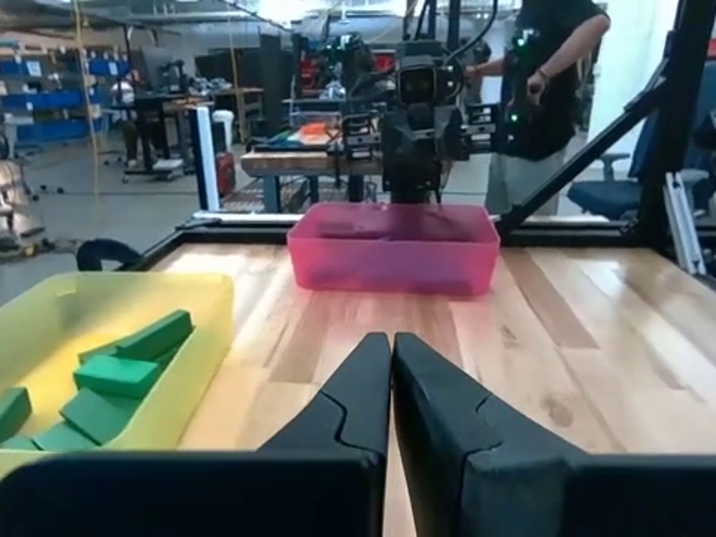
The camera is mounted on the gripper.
**Question:** How far off is the surface at (x=124, y=182) from whoever took this picture? Reply in plain English.
**Answer:** It's roughly 506cm from the lens.

**Question:** Distance, the surface at (x=191, y=72) to the surface at (x=140, y=26)? Reply in plain English.
**Answer:** Looks like 59cm.

**Question:** Is the surface at (x=233, y=48) or is the surface at (x=121, y=287) the farther one from the camera? Reply in plain English.
**Answer:** The farther one is the surface at (x=233, y=48).

**Question:** What's the camera depth reading for the surface at (x=140, y=26)? Reply in plain English.
**Answer:** The depth is 446cm.

**Question:** Depth to the surface at (x=399, y=466), please. Reply in plain English.
**Answer:** The depth is 33cm.

**Question:** Tell me the distance from the camera to the surface at (x=2, y=93). Reply in plain English.
**Answer:** It's about 406cm away.

**Question:** How much distance separates the camera from the surface at (x=191, y=72)? Reply in plain English.
**Answer:** The surface at (x=191, y=72) sits about 461cm away.

**Question:** What's the as-the-crow-flies distance from the surface at (x=233, y=48) to the surface at (x=124, y=182)? Reply in plain English.
**Answer:** That's roughly 183cm.

